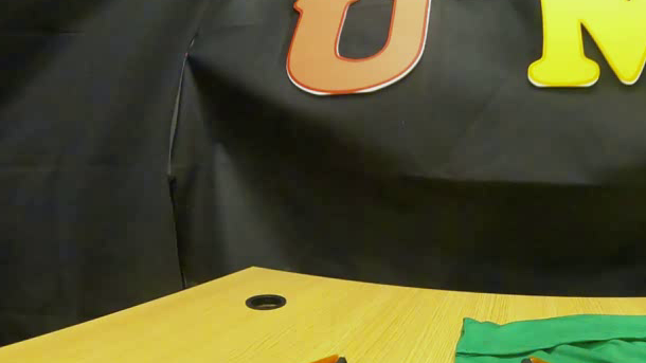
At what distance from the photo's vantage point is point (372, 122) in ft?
1.72

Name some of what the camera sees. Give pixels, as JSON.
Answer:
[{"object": "wooden bench", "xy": [120, 351]}]

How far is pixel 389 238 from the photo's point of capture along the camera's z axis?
20.61 inches

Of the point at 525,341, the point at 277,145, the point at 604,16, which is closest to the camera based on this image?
the point at 525,341

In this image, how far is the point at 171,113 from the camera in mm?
705

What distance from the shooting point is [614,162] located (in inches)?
12.43

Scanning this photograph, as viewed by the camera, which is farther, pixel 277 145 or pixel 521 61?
pixel 277 145

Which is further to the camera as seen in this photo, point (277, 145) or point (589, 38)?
point (277, 145)

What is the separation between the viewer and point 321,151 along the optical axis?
1.893 ft

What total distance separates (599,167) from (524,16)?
294 millimetres

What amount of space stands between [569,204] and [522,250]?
0.10 meters

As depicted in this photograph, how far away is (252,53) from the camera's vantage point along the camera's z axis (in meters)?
0.66

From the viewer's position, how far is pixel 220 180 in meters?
0.71

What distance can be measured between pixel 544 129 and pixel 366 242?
13.45 inches

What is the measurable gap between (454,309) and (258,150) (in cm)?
47.7

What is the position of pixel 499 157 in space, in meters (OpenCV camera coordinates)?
(0.236, -0.043, 0.416)

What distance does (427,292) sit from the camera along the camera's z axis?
1.420 feet

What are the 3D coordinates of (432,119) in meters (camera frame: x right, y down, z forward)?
(0.156, -0.107, 0.475)
